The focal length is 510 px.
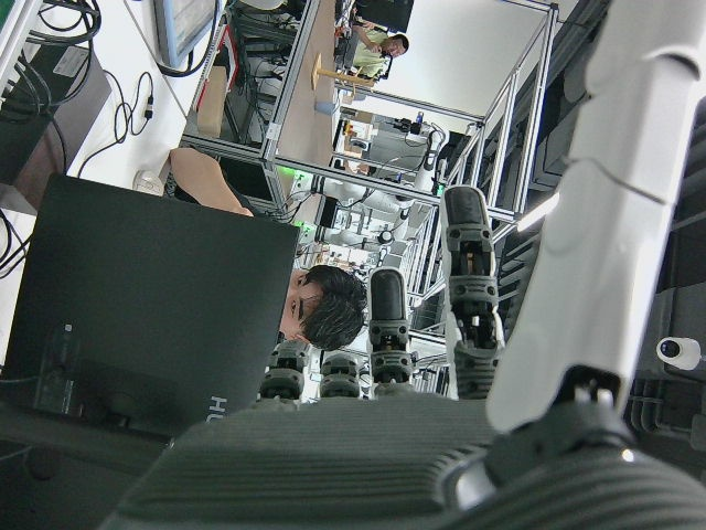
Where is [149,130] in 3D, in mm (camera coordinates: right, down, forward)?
(-423, -284, 1055)

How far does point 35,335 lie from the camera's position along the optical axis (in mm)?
613

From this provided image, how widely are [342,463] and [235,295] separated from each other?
1.813ft

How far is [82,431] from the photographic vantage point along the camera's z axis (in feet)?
1.78

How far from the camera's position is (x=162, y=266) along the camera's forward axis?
0.61 metres

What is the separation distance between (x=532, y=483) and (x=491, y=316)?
0.11 m

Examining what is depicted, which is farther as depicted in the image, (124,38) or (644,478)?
(124,38)

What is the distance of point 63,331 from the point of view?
0.61 m

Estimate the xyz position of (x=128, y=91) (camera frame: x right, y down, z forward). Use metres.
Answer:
(-0.415, -0.326, 0.937)

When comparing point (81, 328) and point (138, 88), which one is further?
point (138, 88)

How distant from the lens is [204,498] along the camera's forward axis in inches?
2.86

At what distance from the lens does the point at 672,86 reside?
0.255ft

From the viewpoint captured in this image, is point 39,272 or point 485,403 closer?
point 485,403

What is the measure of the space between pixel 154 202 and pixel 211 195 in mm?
524

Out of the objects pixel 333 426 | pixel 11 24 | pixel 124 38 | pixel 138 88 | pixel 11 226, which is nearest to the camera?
pixel 333 426

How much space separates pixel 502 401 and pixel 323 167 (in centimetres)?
229.3

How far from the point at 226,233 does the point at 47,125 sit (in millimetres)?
267

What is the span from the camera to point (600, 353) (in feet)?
0.24

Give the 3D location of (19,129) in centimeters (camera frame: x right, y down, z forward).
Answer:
(-40.5, -16.8, 61.5)

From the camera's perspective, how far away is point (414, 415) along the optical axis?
92mm

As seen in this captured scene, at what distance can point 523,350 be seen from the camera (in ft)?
0.27

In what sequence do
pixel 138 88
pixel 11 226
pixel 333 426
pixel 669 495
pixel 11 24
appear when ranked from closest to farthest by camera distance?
pixel 669 495 → pixel 333 426 → pixel 11 24 → pixel 11 226 → pixel 138 88

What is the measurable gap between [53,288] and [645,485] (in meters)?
0.68
